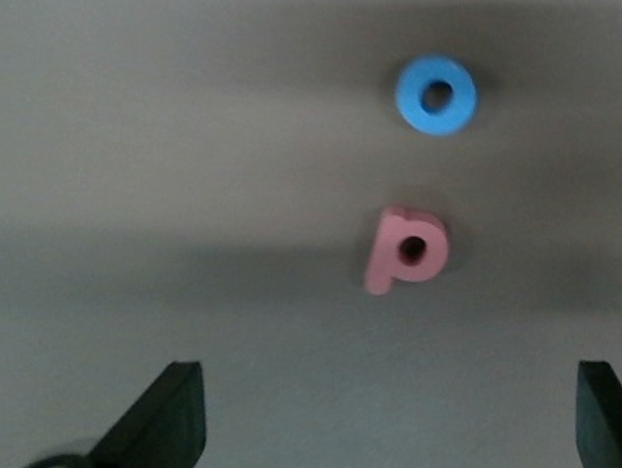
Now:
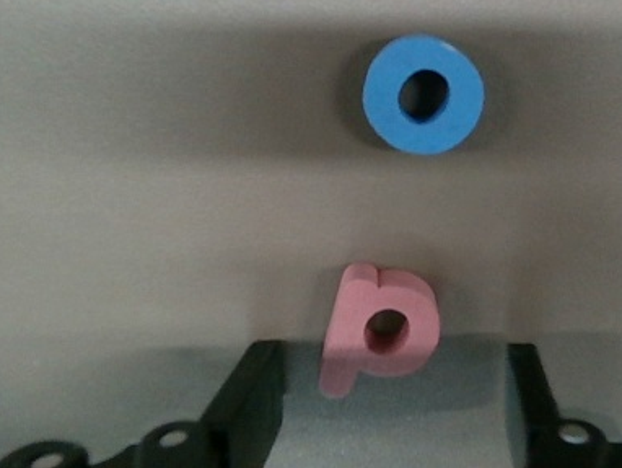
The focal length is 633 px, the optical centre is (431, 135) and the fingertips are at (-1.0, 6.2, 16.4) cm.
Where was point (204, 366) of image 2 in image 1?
[275, 262]
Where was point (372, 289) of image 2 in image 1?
[402, 222]
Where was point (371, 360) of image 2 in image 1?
[401, 270]
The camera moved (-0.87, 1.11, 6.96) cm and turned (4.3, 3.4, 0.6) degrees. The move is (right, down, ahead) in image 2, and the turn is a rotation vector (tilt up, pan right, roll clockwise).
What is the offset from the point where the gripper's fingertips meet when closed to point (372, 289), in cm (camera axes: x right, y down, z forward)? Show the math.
In image 1: (402, 222)
Lens distortion: small
Corrected for the turn = (402, 222) rotated by (-4.3, -3.4, -0.6) degrees = (365, 272)
Shift in y = 272 - 289 = -17 px
Pixels from centre = 272 - 135 = 137 px
Depth = (focal length × move down - pixels from centre × move ahead) / shift = (633 × 1.11 - 137 × 6.96) / (-17) = (702.63 - 953.52) / (-17) = -250.89 / (-17) = 14.8 cm
Right of the camera = (x - centre x) × depth / focal length = (372 - 431) × 14.8 / 633 = -1.4 cm
Down from the camera = (y - centre y) × depth / focal length = (289 - 135) × 14.8 / 633 = 3.6 cm
From the fingertips = (right, down, depth) - fingertips = (-1.4, 3.6, 14.8) - (-1.0, 6.2, 16.4) = (-0.4, -2.6, -1.6) cm
Between the fingers? no
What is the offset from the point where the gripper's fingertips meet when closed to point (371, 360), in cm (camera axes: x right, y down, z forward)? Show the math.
In image 1: (401, 270)
Lens distortion: small
Corrected for the turn = (401, 270) rotated by (-4.3, -3.4, -0.6) degrees = (364, 322)
Shift in y = 322 - 360 = -38 px
Pixels from centre = 322 - 135 = 187 px
Depth = (focal length × move down - pixels from centre × move ahead) / shift = (633 × 1.11 - 187 × 6.96) / (-38) = (702.63 - 1301.52) / (-38) = -598.89 / (-38) = 15.8 cm
Right of the camera = (x - centre x) × depth / focal length = (371 - 431) × 15.8 / 633 = -1.5 cm
Down from the camera = (y - centre y) × depth / focal length = (360 - 135) × 15.8 / 633 = 5.6 cm
From the fingertips = (right, down, depth) - fingertips = (-1.5, 5.6, 15.8) - (-1.0, 6.2, 16.4) = (-0.5, -0.6, -0.6) cm
Between the fingers? yes
